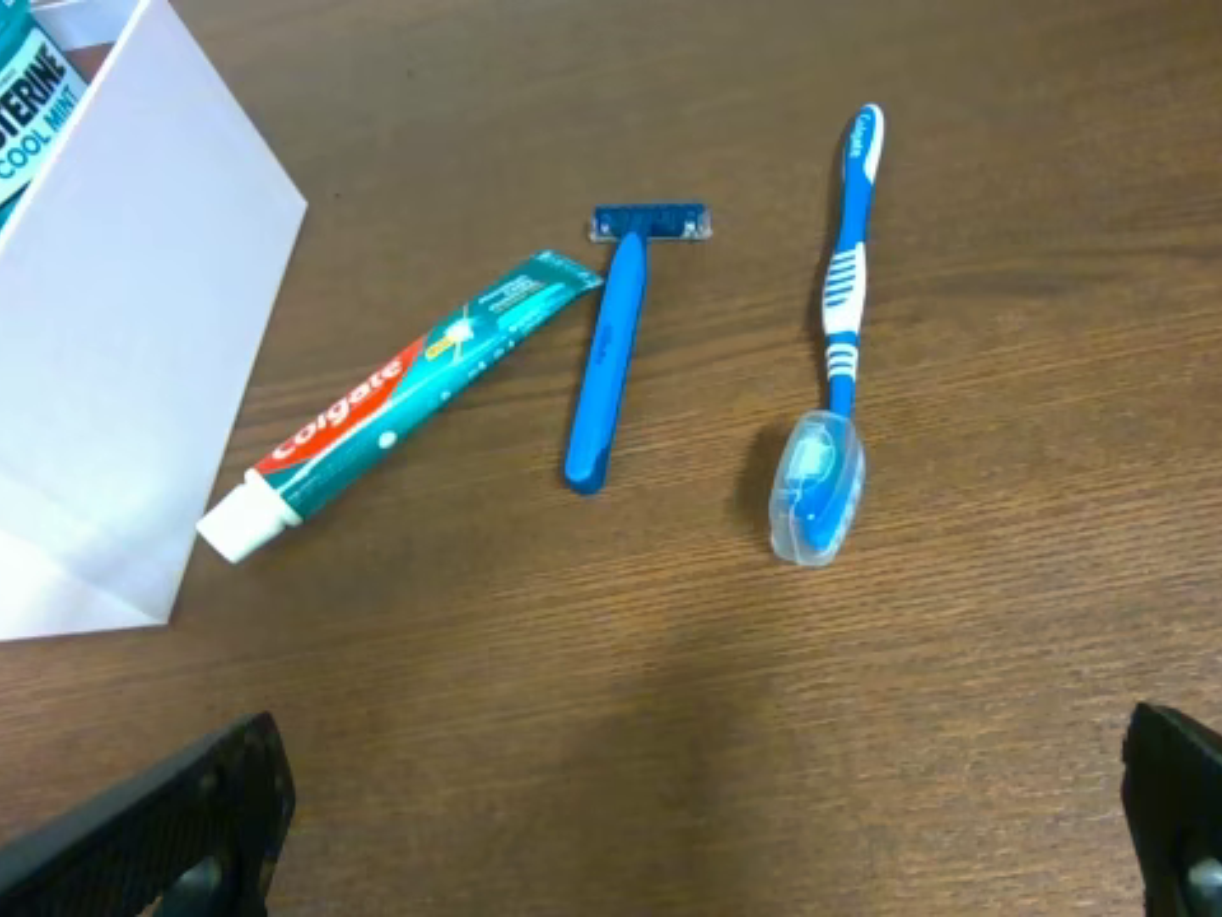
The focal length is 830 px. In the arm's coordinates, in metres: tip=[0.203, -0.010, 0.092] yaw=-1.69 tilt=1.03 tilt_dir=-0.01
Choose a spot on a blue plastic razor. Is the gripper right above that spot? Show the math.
Blue plastic razor: at (627, 225)
Going straight down, the gripper lands at: (766, 878)
Offset right in the image ≈ -0.039 m
Offset up in the image ≈ 0.209 m
Image right, in the arm's axes = (cos(yaw), sin(yaw)) = (cos(-1.69), sin(-1.69)) = (-0.119, -0.993)
Image up, in the arm's axes = (-sin(yaw), cos(yaw)) = (0.993, -0.119)
Move = offset right × image right + offset up × image up = -0.039 × (-0.119, -0.993) + 0.209 × (0.993, -0.119) = (0.212, 0.014) m
Goal = tip + move = (0.203, -0.010) + (0.212, 0.014) = (0.415, 0.004) m
Length of the move = √(0.212² + 0.014²) = 0.212 m
Lined up (within 0.02 m)? 0.212 ≥ 0.02, so no
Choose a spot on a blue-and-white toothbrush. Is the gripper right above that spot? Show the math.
Blue-and-white toothbrush: at (813, 487)
Going straight down, the gripper lands at: (766, 878)
Offset right in the image ≈ 0.018 m
Offset up in the image ≈ 0.086 m
Image right, in the arm's axes = (cos(yaw), sin(yaw)) = (cos(-1.69), sin(-1.69)) = (-0.119, -0.993)
Image up, in the arm's axes = (-sin(yaw), cos(yaw)) = (0.993, -0.119)
Move = offset right × image right + offset up × image up = 0.018 × (-0.119, -0.993) + 0.086 × (0.993, -0.119) = (0.083, -0.028) m
Goal = tip + move = (0.203, -0.010) + (0.083, -0.028) = (0.286, -0.038) m
Length of the move = √(0.083² + (-0.028)²) = 0.088 m
Lined up (within 0.02 m)? 0.088 ≥ 0.02, so no
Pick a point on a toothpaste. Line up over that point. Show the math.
Toothpaste: at (316, 462)
Going straight down, the gripper lands at: (766, 878)
Offset right in the image ≈ -0.126 m
Offset up in the image ≈ 0.109 m
Image right, in the arm's axes = (cos(yaw), sin(yaw)) = (cos(-1.69), sin(-1.69)) = (-0.119, -0.993)
Image up, in the arm's axes = (-sin(yaw), cos(yaw)) = (0.993, -0.119)
Move = offset right × image right + offset up × image up = -0.126 × (-0.119, -0.993) + 0.109 × (0.993, -0.119) = (0.123, 0.112) m
Goal = tip + move = (0.203, -0.010) + (0.123, 0.112) = (0.326, 0.102) m
Length of the move = √(0.123² + 0.112²) = 0.166 m
Lined up to begin with (within 0.02 m)? 0.166 ≥ 0.02, so no
